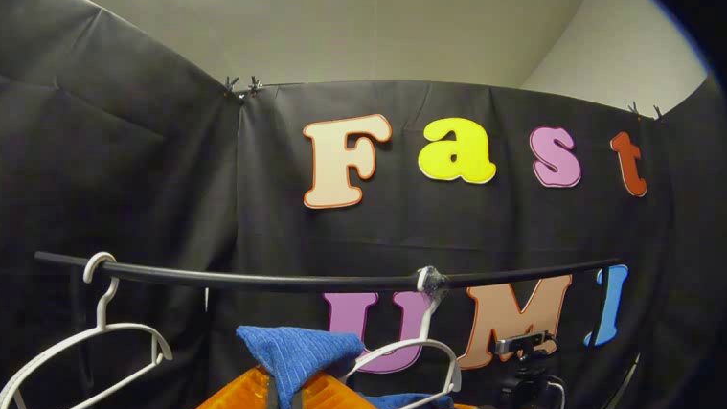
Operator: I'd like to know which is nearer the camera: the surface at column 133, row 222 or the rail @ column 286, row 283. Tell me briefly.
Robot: Looks like the rail @ column 286, row 283.
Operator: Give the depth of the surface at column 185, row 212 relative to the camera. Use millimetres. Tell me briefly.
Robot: The depth is 711 mm.
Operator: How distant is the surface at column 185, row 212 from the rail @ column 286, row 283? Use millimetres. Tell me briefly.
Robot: They're about 602 mm apart.
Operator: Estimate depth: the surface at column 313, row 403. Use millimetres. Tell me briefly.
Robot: 94 mm, roughly.
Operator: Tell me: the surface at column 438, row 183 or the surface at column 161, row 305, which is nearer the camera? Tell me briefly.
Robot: The surface at column 161, row 305 is closer.
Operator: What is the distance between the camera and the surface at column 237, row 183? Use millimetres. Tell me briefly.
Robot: Its depth is about 928 mm.
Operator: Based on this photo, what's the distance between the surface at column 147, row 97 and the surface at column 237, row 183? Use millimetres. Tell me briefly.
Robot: About 441 mm.
